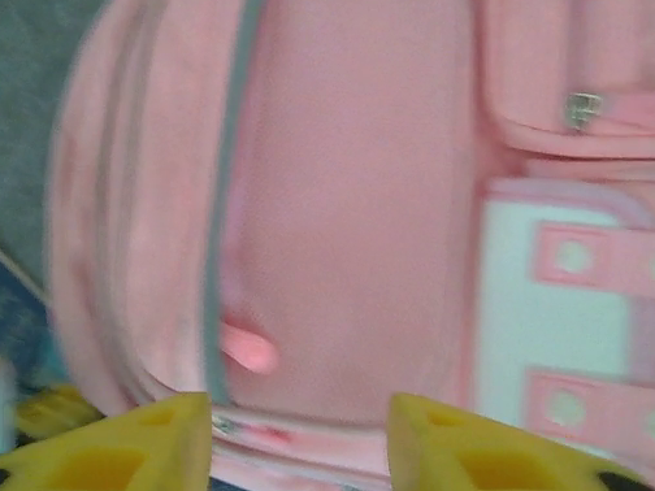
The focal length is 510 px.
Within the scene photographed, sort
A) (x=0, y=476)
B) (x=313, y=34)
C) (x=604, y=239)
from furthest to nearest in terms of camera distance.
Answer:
(x=313, y=34) → (x=604, y=239) → (x=0, y=476)

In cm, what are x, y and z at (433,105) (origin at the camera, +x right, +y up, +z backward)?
(4.5, 6.0, -21.9)

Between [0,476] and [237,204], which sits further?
[237,204]

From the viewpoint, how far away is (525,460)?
7.3 centimetres

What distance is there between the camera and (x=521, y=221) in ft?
0.693

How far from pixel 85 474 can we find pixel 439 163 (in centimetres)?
17.9

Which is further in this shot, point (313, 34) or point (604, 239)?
point (313, 34)

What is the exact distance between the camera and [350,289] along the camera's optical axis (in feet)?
0.688

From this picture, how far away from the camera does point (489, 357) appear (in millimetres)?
213

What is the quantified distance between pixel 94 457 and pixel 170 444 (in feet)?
0.038

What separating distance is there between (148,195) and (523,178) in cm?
16.0

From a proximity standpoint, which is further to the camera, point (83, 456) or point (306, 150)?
point (306, 150)

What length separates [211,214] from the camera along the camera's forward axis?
20.8 cm

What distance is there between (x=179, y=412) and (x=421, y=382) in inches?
5.43

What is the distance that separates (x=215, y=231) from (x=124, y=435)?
145mm

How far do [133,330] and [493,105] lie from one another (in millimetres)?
181

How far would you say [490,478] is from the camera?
0.075 meters

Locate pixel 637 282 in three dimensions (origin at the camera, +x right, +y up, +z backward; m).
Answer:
(0.119, -0.014, -0.201)

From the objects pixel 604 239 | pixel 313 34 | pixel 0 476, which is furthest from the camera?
pixel 313 34

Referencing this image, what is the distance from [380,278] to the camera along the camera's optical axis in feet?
0.686

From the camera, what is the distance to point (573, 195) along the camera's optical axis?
20.7 centimetres

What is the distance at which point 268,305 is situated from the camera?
0.685 ft

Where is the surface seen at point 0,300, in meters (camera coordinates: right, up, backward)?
(-0.276, -0.047, -0.414)
